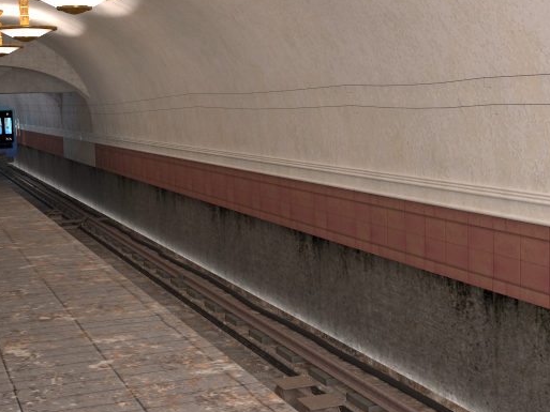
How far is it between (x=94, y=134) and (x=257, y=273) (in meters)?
12.7

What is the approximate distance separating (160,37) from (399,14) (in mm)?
7818

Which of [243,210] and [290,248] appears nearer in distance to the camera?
[290,248]

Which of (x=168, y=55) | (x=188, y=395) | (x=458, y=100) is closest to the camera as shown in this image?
(x=188, y=395)

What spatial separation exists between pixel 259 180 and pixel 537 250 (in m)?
6.62

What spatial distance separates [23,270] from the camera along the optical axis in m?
11.9

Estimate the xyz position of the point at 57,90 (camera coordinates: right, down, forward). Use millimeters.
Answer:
(-6218, -3308, 27261)

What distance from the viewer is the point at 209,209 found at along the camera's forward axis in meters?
16.7

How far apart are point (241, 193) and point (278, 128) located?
206 cm

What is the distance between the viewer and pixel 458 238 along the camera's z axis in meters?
8.86

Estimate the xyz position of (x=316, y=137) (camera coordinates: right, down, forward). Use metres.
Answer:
(0.52, -0.85, 11.72)

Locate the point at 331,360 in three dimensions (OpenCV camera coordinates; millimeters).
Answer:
(617, 1676, 10307)

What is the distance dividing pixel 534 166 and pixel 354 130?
329 centimetres

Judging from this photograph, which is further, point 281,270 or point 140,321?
point 281,270

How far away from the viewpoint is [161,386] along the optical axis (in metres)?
6.86

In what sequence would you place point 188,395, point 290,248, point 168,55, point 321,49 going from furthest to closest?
point 168,55 → point 290,248 → point 321,49 → point 188,395

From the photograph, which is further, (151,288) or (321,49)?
(151,288)

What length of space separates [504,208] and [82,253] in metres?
6.85

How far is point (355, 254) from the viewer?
36.8ft

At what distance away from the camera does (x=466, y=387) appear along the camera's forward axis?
29.8 ft

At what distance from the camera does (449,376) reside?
937cm

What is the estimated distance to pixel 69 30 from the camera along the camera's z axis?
20.5 metres

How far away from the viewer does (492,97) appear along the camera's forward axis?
7.96 meters
